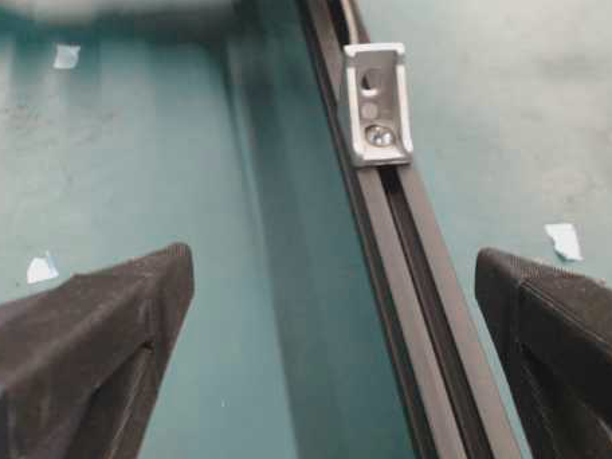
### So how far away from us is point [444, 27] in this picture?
Roughly 39.1 cm

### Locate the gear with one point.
I don't see any gear in this image.

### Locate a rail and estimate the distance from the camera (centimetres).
[408, 262], 22.9 cm

